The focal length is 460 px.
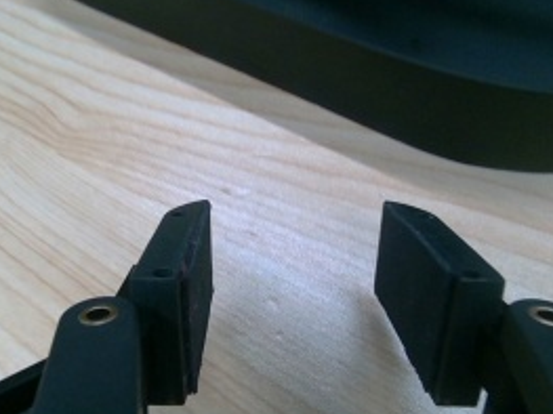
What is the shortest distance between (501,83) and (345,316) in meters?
0.07

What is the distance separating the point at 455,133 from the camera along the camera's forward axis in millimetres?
131

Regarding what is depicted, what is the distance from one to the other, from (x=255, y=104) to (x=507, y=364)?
0.11m

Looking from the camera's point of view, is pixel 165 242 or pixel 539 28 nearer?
pixel 165 242

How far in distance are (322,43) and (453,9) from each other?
7.3 centimetres

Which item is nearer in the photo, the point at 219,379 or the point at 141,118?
the point at 219,379

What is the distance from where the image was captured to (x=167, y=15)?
16.5 cm

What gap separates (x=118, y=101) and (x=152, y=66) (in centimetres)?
2.0

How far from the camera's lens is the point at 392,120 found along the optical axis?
0.456ft

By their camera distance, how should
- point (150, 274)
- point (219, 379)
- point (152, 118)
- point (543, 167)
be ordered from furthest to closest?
point (152, 118) > point (543, 167) > point (219, 379) > point (150, 274)

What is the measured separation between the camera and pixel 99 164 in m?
0.14

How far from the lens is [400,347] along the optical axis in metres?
0.11

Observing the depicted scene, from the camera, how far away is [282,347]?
110 millimetres

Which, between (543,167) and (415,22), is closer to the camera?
(543,167)

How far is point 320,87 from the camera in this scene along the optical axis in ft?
0.48

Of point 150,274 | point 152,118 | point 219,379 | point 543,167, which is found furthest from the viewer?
point 152,118

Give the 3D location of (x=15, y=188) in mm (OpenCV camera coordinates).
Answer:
(-82, -6, 140)

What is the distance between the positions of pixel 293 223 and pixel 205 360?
0.145 feet

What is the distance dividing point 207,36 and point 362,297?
4.10 inches

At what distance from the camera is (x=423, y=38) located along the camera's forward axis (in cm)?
16.6

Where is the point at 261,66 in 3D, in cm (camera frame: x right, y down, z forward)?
(-0.5, -4.7, 15.5)

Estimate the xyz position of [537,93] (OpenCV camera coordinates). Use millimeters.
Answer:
(62, -27, 112)

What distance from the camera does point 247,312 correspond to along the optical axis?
115 mm
